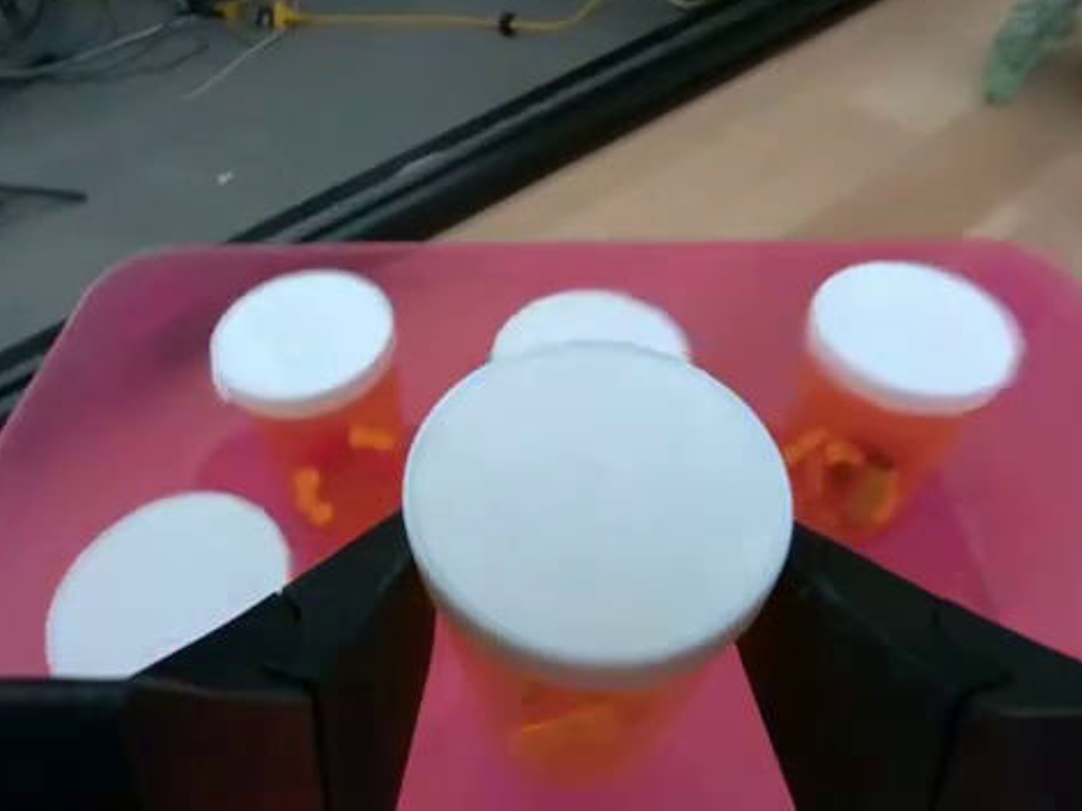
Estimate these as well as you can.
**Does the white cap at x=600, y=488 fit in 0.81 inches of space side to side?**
No

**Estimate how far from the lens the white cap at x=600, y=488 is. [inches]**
3.3

